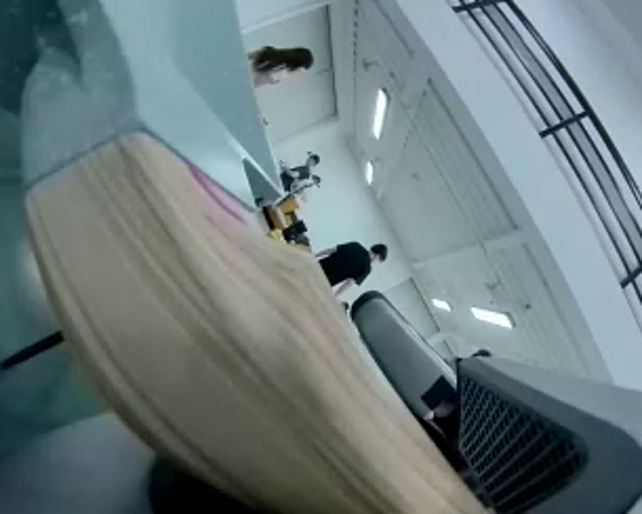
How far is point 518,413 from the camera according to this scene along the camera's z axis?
0.255 feet

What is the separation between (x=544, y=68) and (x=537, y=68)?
0.078 m

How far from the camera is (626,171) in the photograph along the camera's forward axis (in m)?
2.055

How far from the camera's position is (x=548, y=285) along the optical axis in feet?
8.152

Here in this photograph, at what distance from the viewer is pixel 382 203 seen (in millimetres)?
5546

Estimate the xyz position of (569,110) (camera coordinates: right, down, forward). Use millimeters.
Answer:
(2302, -1372, 2190)

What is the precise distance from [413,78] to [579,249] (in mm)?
2488

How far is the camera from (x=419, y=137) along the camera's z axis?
3747mm

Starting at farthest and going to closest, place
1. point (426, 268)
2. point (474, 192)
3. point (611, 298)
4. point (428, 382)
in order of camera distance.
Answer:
point (426, 268)
point (474, 192)
point (611, 298)
point (428, 382)

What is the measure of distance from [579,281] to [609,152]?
1428 mm

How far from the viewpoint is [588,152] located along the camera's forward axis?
2.146 meters

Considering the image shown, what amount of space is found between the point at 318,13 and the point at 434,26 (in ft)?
7.997

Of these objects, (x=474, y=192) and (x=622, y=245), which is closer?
(x=622, y=245)

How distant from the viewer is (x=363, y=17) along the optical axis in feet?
11.783

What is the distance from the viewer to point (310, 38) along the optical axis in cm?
434.0

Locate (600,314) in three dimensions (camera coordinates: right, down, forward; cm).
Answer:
(214.0, 54.6, 188.5)

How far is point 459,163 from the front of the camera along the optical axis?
310.7 centimetres

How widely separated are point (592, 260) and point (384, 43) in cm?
346.2

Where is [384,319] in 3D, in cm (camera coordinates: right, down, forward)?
(3.8, 3.9, 19.5)

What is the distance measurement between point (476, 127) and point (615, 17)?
285.1 cm

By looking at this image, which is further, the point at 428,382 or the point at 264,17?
the point at 264,17

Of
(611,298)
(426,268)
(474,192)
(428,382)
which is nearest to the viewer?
(428,382)

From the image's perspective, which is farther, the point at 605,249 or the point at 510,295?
the point at 510,295
